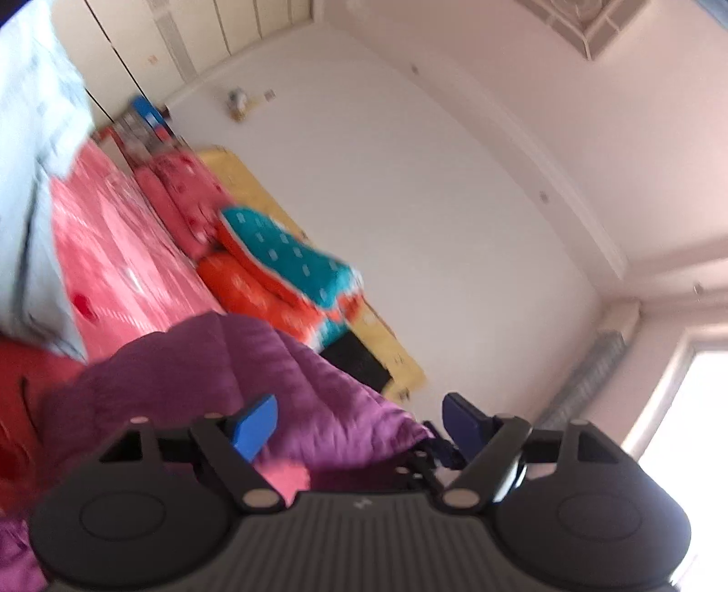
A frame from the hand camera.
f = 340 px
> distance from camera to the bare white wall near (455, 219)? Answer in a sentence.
That's 1.97 metres.
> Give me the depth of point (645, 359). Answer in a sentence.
I'd estimate 1.43 metres.
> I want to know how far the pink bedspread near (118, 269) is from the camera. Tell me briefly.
Roughly 0.52 metres from the viewpoint.
